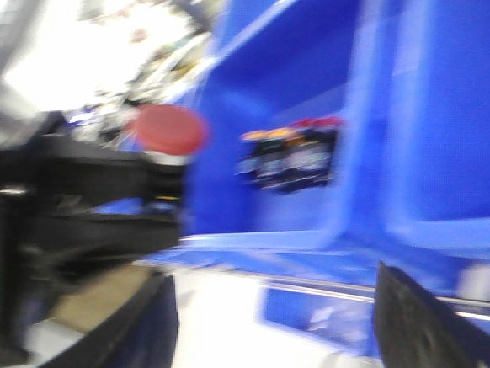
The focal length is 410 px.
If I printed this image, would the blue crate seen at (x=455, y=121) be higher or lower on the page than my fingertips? The blue crate seen at (x=455, y=121) is higher in the image.
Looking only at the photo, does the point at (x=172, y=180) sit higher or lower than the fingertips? In the photo, the point at (x=172, y=180) appears higher than the fingertips.
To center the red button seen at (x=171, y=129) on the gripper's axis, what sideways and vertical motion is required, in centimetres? Move the gripper 5.1 centimetres to the left and 2.6 centimetres up.
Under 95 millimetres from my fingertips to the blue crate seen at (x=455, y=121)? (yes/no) no
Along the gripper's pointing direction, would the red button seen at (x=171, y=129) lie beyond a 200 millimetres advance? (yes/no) no
